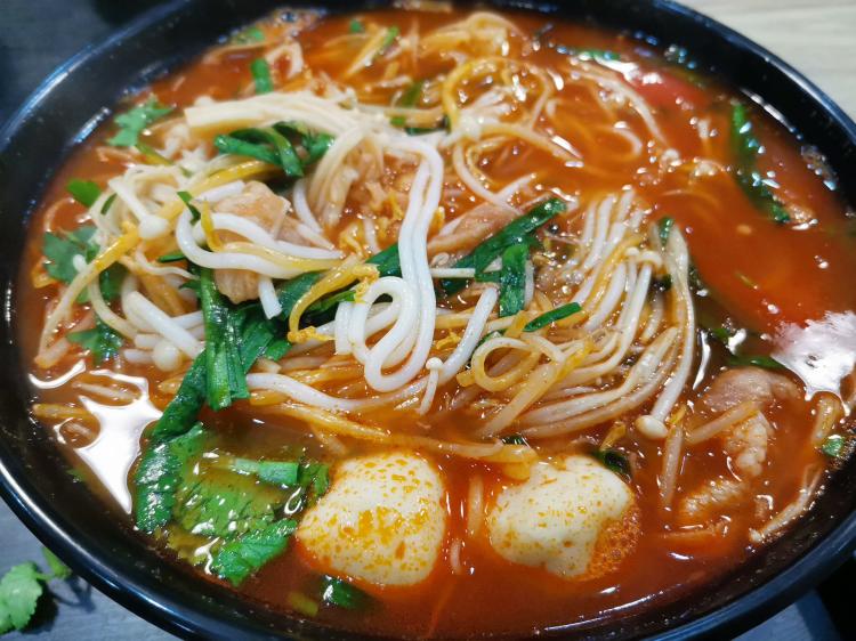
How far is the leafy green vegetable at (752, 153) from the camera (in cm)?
21.2
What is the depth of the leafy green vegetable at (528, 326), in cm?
15.3
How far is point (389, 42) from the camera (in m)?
0.25
